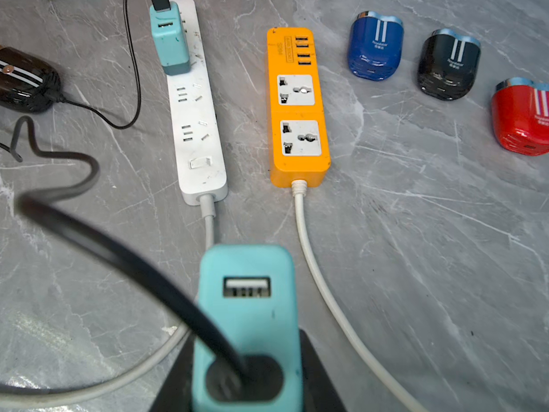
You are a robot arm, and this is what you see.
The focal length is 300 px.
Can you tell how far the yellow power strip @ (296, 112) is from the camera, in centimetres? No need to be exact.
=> 27cm
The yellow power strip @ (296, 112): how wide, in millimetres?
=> 51mm
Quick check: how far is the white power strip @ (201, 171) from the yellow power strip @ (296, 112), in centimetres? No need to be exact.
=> 10cm
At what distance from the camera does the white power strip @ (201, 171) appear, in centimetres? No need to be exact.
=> 25cm
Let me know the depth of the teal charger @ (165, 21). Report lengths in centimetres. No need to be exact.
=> 26cm
